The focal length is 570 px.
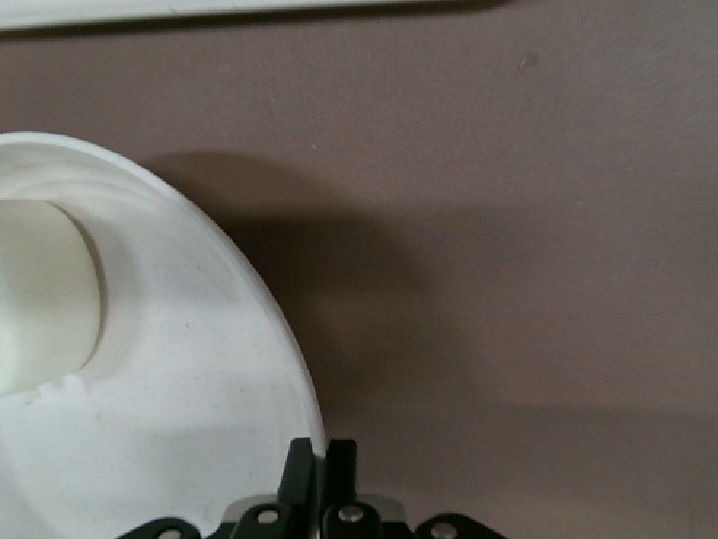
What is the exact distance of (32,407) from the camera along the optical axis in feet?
0.767

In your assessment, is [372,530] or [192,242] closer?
[372,530]

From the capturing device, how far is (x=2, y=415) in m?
0.238

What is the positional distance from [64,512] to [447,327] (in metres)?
0.182

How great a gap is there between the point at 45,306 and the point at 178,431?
0.067 metres

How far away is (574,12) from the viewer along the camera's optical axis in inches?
6.22

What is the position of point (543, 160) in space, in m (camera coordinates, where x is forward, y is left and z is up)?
(0.169, -0.056, 0.033)

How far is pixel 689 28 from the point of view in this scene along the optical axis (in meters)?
0.151

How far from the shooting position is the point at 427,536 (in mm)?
109

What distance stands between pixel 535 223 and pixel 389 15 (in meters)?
0.077

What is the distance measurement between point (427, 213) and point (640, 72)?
7.3cm

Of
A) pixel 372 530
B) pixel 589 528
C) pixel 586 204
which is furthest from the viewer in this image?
pixel 589 528

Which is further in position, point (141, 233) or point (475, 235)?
point (141, 233)

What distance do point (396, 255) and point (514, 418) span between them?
67 millimetres

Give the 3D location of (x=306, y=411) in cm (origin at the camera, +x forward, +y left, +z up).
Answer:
(18.1, 1.7, -4.6)

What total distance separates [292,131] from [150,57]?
58 millimetres

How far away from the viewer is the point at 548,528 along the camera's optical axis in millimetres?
192

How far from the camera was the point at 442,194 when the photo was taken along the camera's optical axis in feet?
0.587

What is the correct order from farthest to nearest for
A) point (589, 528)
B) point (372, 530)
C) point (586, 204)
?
point (589, 528) → point (586, 204) → point (372, 530)

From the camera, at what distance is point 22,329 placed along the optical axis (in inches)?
7.42

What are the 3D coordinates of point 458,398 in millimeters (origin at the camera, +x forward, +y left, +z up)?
(192, -34, -44)

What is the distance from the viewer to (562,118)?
0.540ft

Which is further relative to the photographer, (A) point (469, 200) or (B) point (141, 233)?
(B) point (141, 233)
